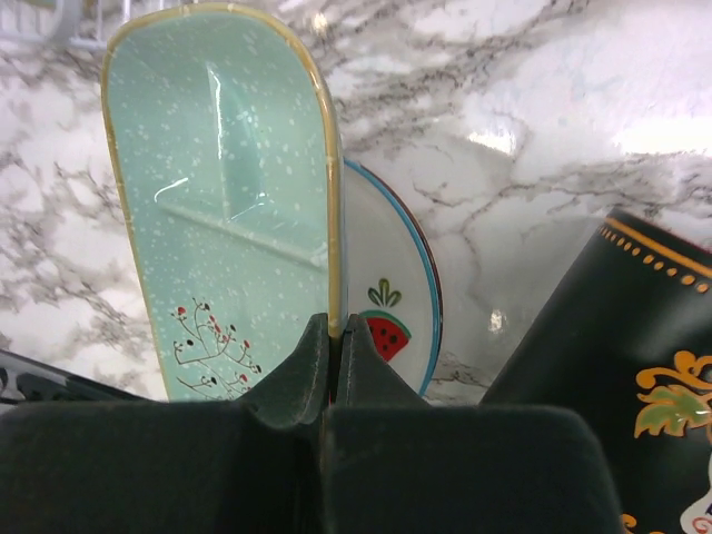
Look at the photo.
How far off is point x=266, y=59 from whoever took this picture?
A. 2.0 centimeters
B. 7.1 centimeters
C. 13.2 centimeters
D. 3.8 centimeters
C. 13.2 centimeters
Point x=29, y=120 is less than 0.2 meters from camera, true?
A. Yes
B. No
B. No
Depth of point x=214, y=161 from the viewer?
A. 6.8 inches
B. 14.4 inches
A. 6.8 inches
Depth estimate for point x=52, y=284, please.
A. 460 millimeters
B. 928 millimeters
A. 460 millimeters
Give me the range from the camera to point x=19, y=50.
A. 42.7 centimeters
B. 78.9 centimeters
A. 42.7 centimeters
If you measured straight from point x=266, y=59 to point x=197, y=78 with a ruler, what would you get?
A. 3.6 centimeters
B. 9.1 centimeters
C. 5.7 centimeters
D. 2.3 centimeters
A. 3.6 centimeters
